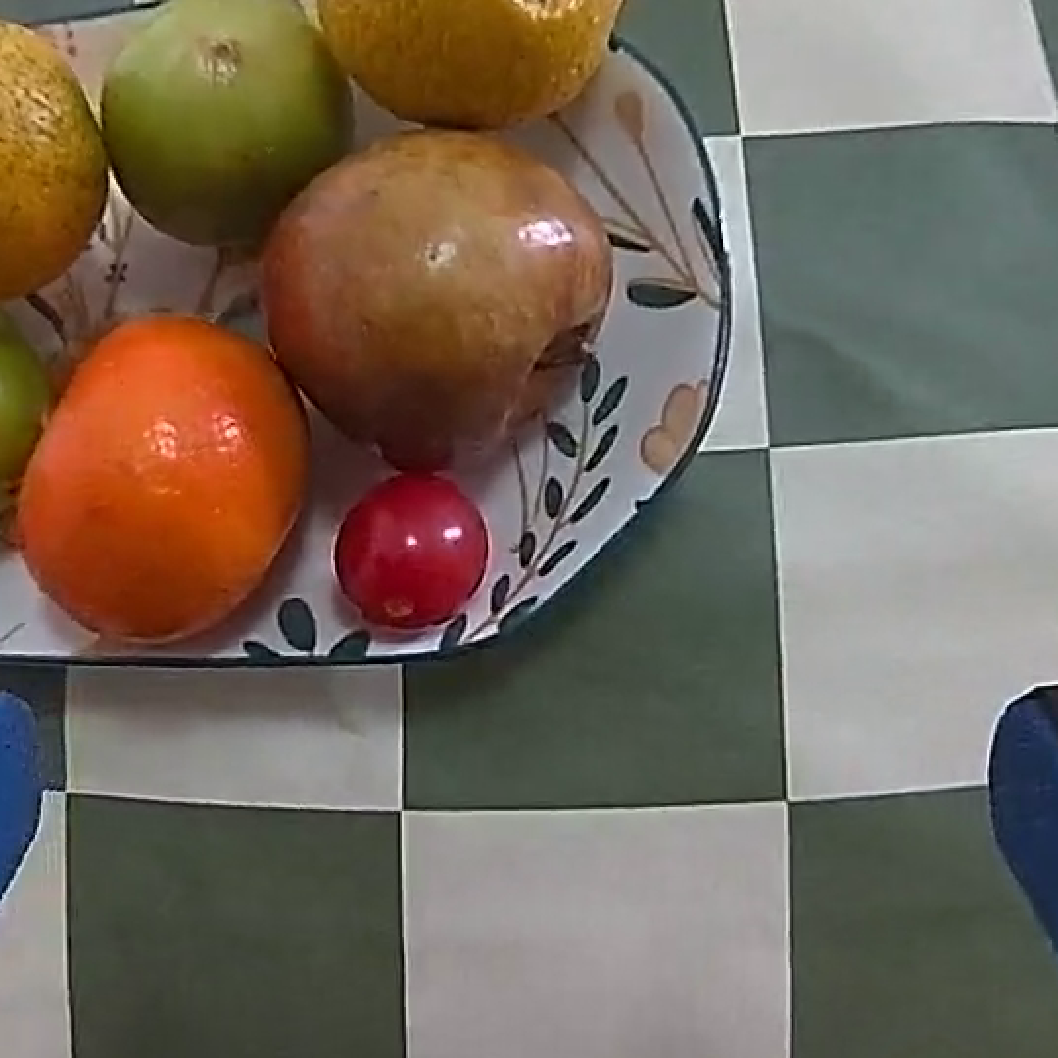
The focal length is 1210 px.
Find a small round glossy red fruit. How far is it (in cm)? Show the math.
Pixel: (416, 541)
Endpoints: (356, 608), (469, 496)
Apparent size = √((469 − 356)² + (608 − 496)²) = 159 px
True size ≈ 2.9 cm
Distance from the camera = focal length × true size ÷ apparent size = 1210 × 2.9 ÷ 159 = 22.1 cm
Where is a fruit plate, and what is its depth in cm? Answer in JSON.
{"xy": [578, 479], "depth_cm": 23.9}
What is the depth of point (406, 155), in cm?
21.4
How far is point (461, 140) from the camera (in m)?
0.22
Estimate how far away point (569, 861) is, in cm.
23.1
